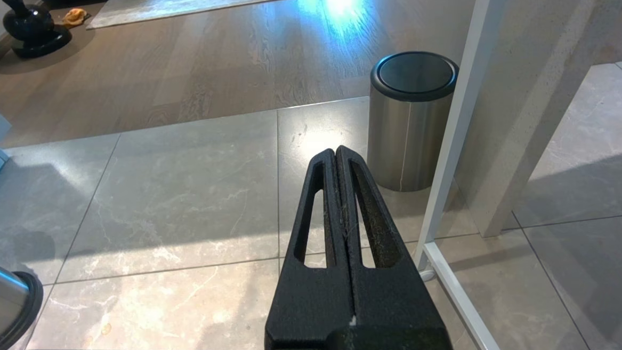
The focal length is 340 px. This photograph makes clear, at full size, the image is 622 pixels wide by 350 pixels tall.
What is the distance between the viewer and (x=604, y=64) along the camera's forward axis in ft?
3.86

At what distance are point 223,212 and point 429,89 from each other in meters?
0.62

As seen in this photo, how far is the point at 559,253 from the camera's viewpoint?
78.0cm

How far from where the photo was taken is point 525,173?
0.67 meters

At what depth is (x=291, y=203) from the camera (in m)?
0.94

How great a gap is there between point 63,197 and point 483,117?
3.981 ft

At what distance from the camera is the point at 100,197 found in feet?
3.42

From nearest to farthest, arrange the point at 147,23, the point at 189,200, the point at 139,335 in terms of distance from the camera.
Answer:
the point at 139,335
the point at 189,200
the point at 147,23

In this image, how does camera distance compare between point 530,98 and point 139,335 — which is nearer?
point 530,98

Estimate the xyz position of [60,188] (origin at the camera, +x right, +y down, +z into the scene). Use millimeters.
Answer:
(-812, 42, 1084)

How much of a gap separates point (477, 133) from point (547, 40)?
0.28 meters

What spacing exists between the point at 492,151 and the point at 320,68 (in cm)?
82.6

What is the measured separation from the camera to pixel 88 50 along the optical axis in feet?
5.62

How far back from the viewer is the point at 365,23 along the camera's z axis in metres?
1.57

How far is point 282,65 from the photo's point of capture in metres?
1.41

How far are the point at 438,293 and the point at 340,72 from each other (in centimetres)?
90.3

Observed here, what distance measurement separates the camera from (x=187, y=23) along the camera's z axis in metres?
1.78

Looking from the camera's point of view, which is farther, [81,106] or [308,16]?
[308,16]

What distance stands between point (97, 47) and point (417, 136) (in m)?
1.72

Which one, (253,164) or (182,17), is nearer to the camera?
(253,164)

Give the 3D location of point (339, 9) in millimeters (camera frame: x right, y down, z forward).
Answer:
(138, -820, 1686)

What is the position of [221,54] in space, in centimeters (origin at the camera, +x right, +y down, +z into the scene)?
(-40.5, -54.6, 153.4)

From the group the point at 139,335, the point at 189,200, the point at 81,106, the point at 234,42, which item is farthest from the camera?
the point at 234,42
